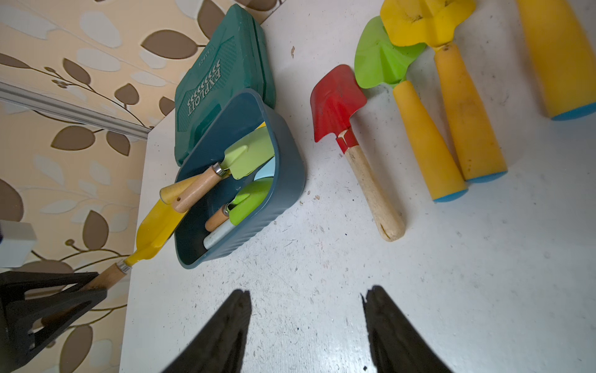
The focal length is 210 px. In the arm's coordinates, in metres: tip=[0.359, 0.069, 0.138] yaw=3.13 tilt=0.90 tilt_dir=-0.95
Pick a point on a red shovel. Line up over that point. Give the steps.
Red shovel: at (338, 99)
Where the gripper would land: (387, 267)
Offset right in the picture ~ -0.031 m
Offset up in the picture ~ 0.163 m
Picture right, in the arm's axes = (cos(yaw), sin(yaw)) = (cos(3.13), sin(3.13)) = (-1.000, 0.012)
Picture up, in the arm's axes = (-sin(yaw), cos(yaw)) = (-0.012, -1.000)
Move = offset right * picture right + offset up * picture up = -0.031 * (-1.000, 0.012) + 0.163 * (-0.012, -1.000) = (0.029, -0.163) m
Goal = tip + move = (0.359, 0.069) + (0.029, -0.163) = (0.388, -0.094) m
Distance to move = sqrt(0.029**2 + (-0.163)**2) = 0.166 m
Lined up already (within 0.02 m)? 0.166 >= 0.02, so no
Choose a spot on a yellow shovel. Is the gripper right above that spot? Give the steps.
Yellow shovel: at (417, 21)
Where the gripper would land: (387, 267)
Offset right in the picture ~ 0.051 m
Offset up in the picture ~ 0.200 m
Picture right, in the arm's axes = (cos(yaw), sin(yaw)) = (cos(3.13), sin(3.13)) = (-1.000, 0.012)
Picture up, in the arm's axes = (-sin(yaw), cos(yaw)) = (-0.012, -1.000)
Move = offset right * picture right + offset up * picture up = 0.051 * (-1.000, 0.012) + 0.200 * (-0.012, -1.000) = (-0.053, -0.199) m
Goal = tip + move = (0.359, 0.069) + (-0.053, -0.199) = (0.306, -0.130) m
Distance to move = sqrt((-0.053)**2 + (-0.199)**2) = 0.206 m
Lined up (within 0.02 m)? 0.206 >= 0.02, so no
